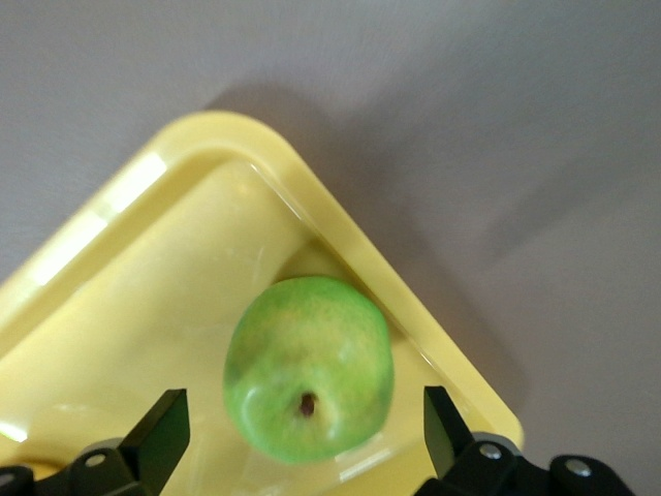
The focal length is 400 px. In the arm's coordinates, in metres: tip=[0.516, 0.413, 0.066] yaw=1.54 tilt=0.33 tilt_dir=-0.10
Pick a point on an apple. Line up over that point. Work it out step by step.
Apple: at (308, 368)
Where the gripper would land: (306, 395)
Error right in the image ≈ 0.002 m
Error up in the image ≈ 0.015 m
Image right, in the arm's axes = (cos(yaw), sin(yaw)) = (cos(1.54), sin(1.54)) = (0.031, 1.000)
Image up, in the arm's axes = (-sin(yaw), cos(yaw)) = (-1.000, 0.031)
Move = error right × image right + error up × image up = 0.002 × (0.031, 1.000) + 0.015 × (-1.000, 0.031) = (-0.015, 0.002) m
Goal = tip + move = (0.516, 0.413) + (-0.015, 0.002) = (0.501, 0.415) m
Length of the move = √((-0.015)² + 0.002²) = 0.015 m
Lined up before the move (within 0.02 m)? 0.015 < 0.02, so yes
